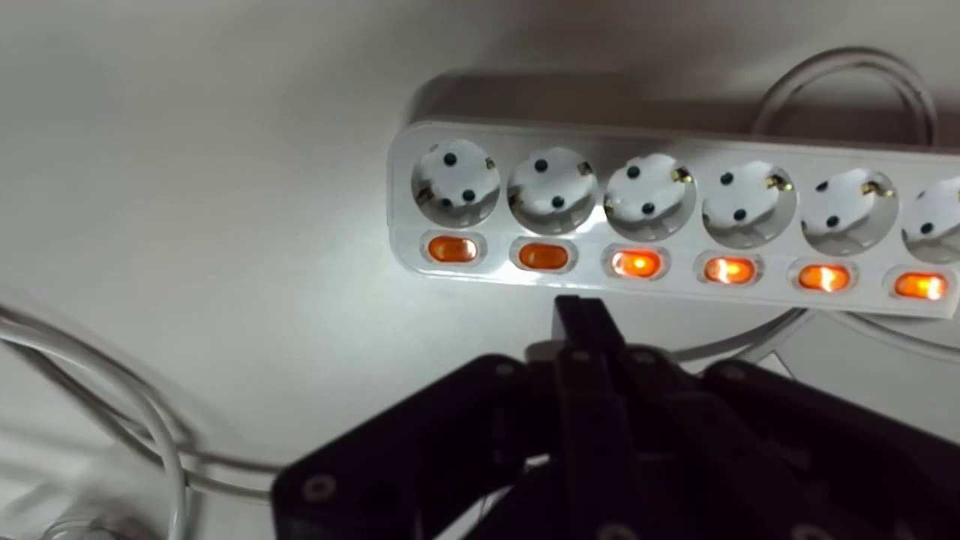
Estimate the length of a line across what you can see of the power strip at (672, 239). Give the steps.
Physical span ≈ 7.1 cm
Opposite edges: (669, 296), (680, 138)
Apparent span = sqrt((680 - 669)^2 + (296 - 138)^2) = 158 px
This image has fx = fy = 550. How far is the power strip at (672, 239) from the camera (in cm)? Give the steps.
Distance = focal length * physical span / apparent span = 550 * 7.1 / 158 = 24.7 cm
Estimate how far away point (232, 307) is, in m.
0.310
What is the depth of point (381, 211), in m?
0.289
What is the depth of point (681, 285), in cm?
25.4
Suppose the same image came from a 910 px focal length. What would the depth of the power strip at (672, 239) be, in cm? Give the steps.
Distance = focal length * physical span / apparent span = 910 * 7.1 / 158 = 40.9 cm
